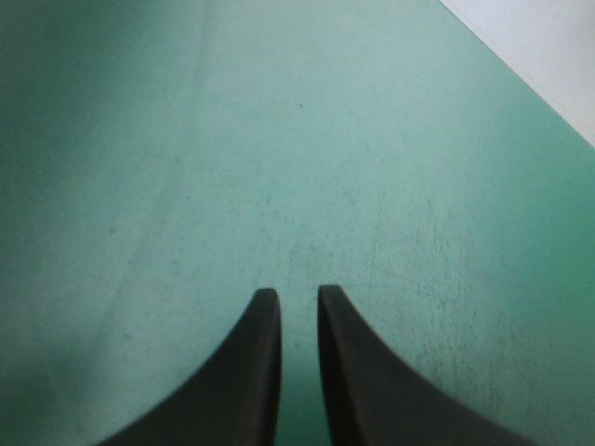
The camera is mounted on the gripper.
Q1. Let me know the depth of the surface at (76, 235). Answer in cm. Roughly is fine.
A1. 23 centimetres

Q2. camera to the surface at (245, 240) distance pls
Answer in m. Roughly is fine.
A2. 0.29 metres

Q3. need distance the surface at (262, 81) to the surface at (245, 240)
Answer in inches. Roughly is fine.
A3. 5 inches

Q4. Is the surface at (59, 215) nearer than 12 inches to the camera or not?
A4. yes

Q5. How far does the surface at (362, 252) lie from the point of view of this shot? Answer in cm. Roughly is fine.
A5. 35 centimetres

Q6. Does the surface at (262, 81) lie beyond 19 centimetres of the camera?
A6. yes

